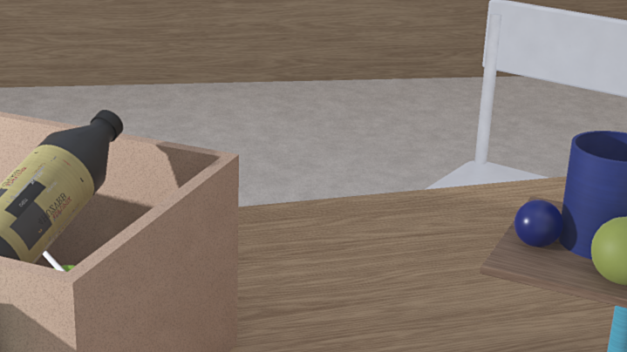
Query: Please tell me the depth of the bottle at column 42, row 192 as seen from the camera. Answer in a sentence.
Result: I'd say 90.8 cm.
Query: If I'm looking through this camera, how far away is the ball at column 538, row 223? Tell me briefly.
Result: Depth: 92.6 cm.
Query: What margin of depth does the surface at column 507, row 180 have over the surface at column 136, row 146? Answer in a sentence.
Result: The surface at column 507, row 180 is 132.8 cm farther back.
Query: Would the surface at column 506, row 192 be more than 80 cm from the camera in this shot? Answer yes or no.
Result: yes
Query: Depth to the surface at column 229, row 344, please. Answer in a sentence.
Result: It's 111.4 cm away.
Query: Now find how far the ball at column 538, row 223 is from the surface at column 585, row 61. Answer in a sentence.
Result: It comes to 144.2 cm.
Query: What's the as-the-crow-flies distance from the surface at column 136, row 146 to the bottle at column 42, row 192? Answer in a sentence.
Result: That's roughly 18.2 cm.
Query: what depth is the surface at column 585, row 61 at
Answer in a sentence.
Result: The camera is 228.3 cm from the surface at column 585, row 61.
